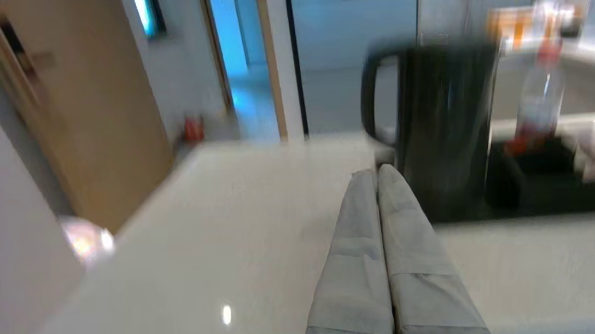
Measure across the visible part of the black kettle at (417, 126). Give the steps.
Actual size ≈ 18.7 cm
Edges: (362, 121), (488, 134)
Apparent size = √((488 − 362)² + (134 − 121)²) = 127 px
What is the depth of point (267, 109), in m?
4.791
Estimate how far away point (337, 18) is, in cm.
187.7
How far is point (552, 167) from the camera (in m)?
0.574
